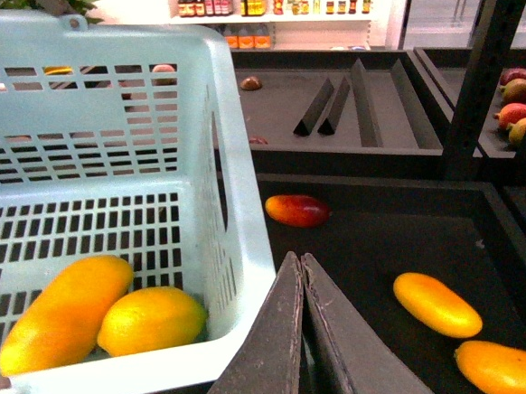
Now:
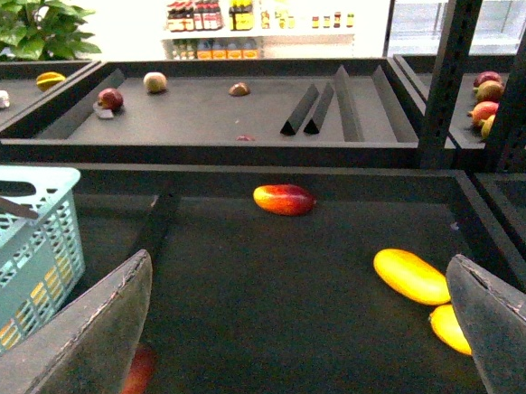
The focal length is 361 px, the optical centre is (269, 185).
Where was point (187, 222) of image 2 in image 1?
hidden
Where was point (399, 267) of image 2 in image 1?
[421, 295]
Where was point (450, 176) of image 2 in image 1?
[477, 190]
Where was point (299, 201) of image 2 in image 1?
[313, 213]
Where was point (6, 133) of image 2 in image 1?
hidden
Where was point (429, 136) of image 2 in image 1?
[456, 145]
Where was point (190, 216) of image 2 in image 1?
hidden
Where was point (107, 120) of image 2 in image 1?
hidden
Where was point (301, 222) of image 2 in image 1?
[315, 236]
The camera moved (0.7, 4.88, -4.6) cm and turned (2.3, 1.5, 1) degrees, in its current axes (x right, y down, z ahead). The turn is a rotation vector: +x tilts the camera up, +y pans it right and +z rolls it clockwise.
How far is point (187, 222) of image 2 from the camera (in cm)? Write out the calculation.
Match in image 1: hidden, so can't triangulate
Estimated depth ≈ 76.4 cm
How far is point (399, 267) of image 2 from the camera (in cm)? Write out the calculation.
Match in image 1: (421, 295)
Lens distortion: small
Without the rotation = (421, 295) rotated by (-2.3, -1.5, -1) degrees = (414, 307)
Shift in y = 307 − 267 = 40 px
Pixels from centre = 307 − 185 = 122 px
Depth = (focal length × move down − pixels from centre × move ahead) ÷ shift = (361 × 4.88 − 122 × (-4.6)) ÷ 40 = (1761.68 − (-561.2)) ÷ 40 = 2322.88 ÷ 40 = 58.1 cm
